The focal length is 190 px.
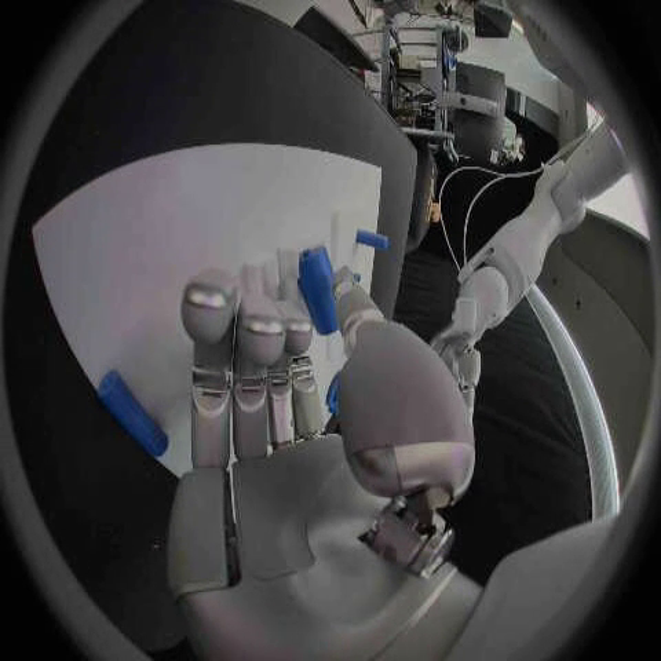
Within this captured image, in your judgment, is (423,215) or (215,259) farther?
(423,215)

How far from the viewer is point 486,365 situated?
1.061m

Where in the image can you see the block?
(318, 288)

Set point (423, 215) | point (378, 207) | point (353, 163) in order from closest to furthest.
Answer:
point (353, 163) → point (378, 207) → point (423, 215)

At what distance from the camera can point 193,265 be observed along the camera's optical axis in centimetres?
8.7

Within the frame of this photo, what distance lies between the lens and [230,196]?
93 millimetres

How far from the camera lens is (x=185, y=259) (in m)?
0.082

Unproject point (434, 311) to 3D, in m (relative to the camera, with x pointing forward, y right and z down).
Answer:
(1.546, 1.015, -0.132)

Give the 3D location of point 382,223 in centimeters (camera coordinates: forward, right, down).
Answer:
(32.8, 11.0, -16.5)

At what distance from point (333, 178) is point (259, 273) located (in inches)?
4.51

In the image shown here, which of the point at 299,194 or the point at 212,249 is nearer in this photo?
the point at 212,249

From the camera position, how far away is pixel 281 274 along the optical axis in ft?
0.488

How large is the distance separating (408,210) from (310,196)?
487 mm

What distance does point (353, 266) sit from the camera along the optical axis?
25.7 cm

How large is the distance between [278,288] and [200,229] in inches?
2.96

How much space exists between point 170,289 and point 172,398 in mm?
58

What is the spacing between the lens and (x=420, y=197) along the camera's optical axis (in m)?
1.161

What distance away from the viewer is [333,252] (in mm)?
205
